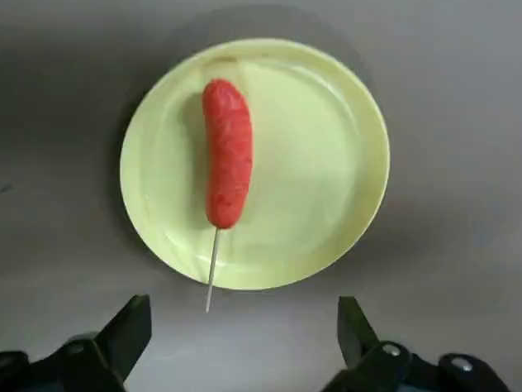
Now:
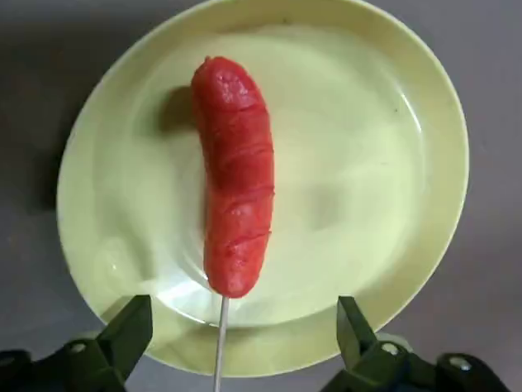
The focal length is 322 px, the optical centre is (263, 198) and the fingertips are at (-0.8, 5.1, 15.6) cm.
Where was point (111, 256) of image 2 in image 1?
[149, 198]
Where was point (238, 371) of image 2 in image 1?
[227, 284]
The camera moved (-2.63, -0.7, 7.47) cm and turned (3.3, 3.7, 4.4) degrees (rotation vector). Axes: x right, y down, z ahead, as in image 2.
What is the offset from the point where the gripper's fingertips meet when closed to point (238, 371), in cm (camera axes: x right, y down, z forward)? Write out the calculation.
Match in image 1: (227, 284)
Lens distortion: small
With the camera's turn undone = (227, 284) rotated by (-3.3, -3.7, -4.4) degrees = (213, 308)
Shift in y = 308 − 371 = -63 px
Pixels from centre = 308 − 198 = 110 px
Depth = (focal length × move down − pixels from centre × move ahead) / shift = (322 × (-0.7) − 110 × 7.47) / (-63) = (-225.4 − 821.7) / (-63) = -1047.1 / (-63) = 16.6 cm
Right of the camera = (x − centre x) × depth / focal length = (238 − 263) × 16.6 / 322 = -1.3 cm
Down from the camera = (y − centre y) × depth / focal length = (371 − 198) × 16.6 / 322 = 8.9 cm
Offset = (right, down, depth) − fingertips = (-1.3, 8.9, 16.6) − (-0.8, 5.1, 15.6) = (-0.5, 3.8, 1.0) cm
Between the fingers? no
